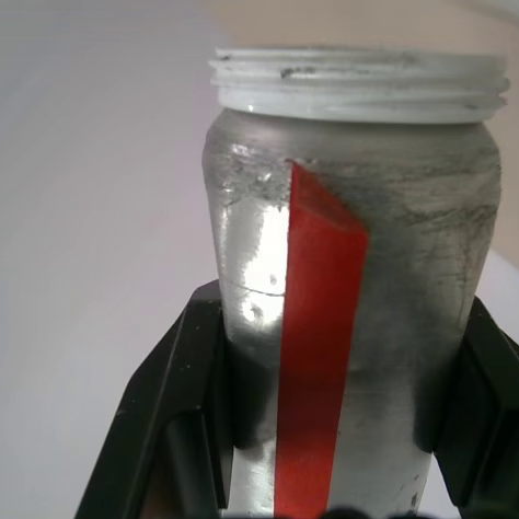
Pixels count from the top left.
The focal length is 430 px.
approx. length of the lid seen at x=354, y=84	4.1 cm.
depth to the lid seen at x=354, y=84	5.3 cm.
